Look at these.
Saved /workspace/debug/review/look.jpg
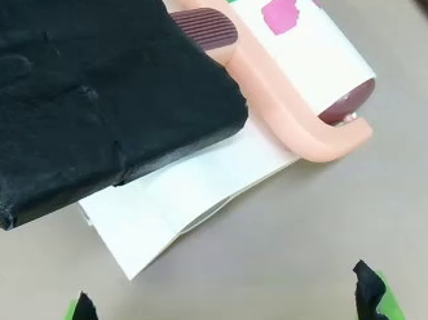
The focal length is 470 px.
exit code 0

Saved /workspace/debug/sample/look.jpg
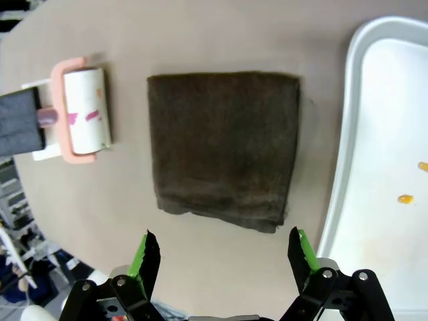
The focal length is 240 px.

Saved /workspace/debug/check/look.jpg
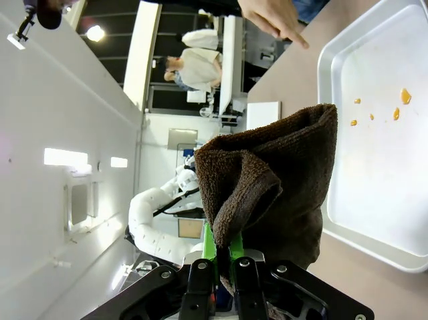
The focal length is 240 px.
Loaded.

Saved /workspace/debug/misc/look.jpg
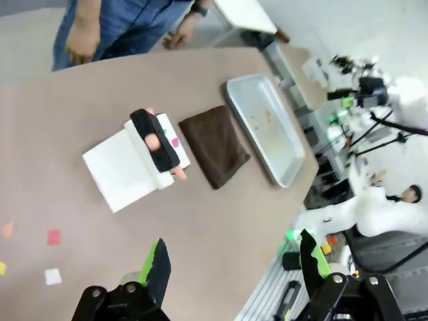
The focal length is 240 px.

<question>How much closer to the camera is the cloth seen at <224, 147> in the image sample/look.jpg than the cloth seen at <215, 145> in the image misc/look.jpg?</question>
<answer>31.3 cm</answer>
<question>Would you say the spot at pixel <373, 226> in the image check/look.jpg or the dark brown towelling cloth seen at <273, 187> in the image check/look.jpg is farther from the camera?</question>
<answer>the spot at pixel <373, 226> in the image check/look.jpg</answer>
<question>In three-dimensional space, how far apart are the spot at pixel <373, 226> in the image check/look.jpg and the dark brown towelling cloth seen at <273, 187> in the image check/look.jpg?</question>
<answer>29.2 cm</answer>
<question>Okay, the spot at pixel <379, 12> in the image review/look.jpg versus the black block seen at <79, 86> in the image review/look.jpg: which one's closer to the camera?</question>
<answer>the black block seen at <79, 86> in the image review/look.jpg</answer>
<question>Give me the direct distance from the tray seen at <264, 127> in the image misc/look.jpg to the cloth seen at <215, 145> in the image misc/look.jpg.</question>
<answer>27.5 cm</answer>
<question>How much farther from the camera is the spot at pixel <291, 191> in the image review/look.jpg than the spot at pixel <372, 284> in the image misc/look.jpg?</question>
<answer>16.6 cm</answer>
